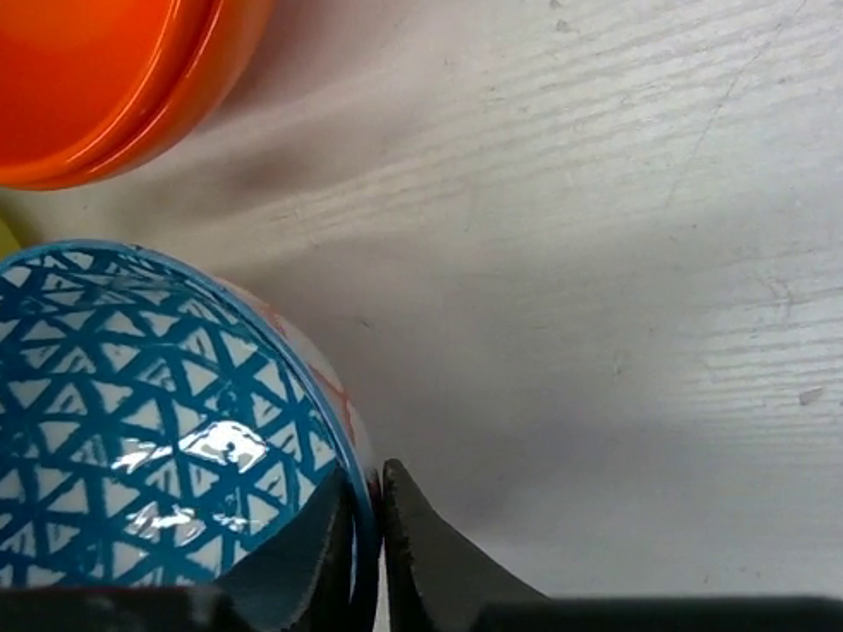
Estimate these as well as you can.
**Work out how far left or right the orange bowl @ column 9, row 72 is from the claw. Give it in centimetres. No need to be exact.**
Left: 8 cm

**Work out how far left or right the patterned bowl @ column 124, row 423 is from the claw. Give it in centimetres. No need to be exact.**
Left: 7 cm

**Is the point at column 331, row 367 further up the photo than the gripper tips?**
Yes

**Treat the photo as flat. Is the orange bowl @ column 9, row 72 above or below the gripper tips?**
Above

